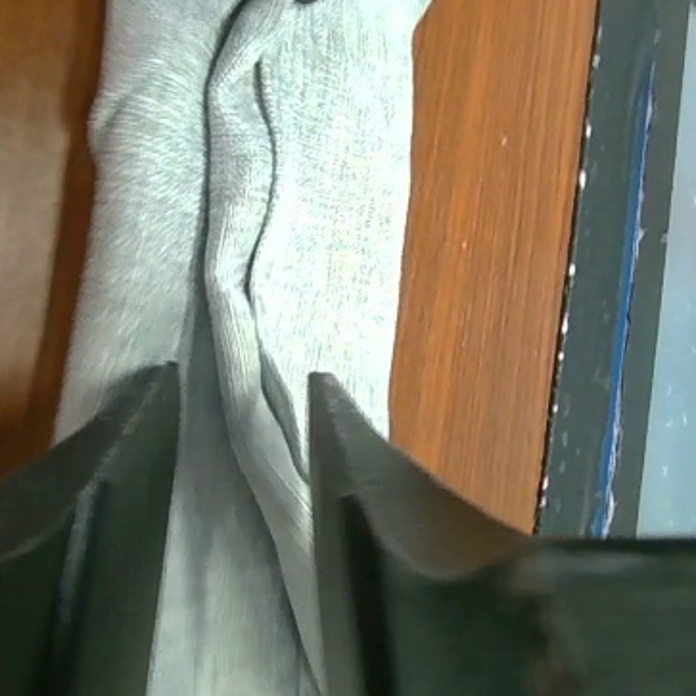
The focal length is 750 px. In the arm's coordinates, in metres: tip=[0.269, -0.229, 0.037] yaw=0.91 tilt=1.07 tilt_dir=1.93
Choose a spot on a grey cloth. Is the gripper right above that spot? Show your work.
Grey cloth: at (252, 116)
Going straight down, the gripper lands at: (196, 380)
Gap right in the image: about 0.014 m
Gap up in the image: about 0.057 m
Image right, in the arm's axes = (cos(yaw), sin(yaw)) = (cos(0.91), sin(0.91)) = (0.614, 0.790)
Image up, in the arm's axes = (-sin(yaw), cos(yaw)) = (-0.790, 0.614)
Move = gap right * image right + gap up * image up = 0.014 * (0.614, 0.790) + 0.057 * (-0.790, 0.614) = (-0.036, 0.046) m
New position = tip + move = (0.269, -0.229) + (-0.036, 0.046) = (0.233, -0.183) m
Distance to move = sqrt((-0.036)^2 + 0.046^2) = 0.058 m
Lined up (within 0.02 m)? 0.058 >= 0.02, so no
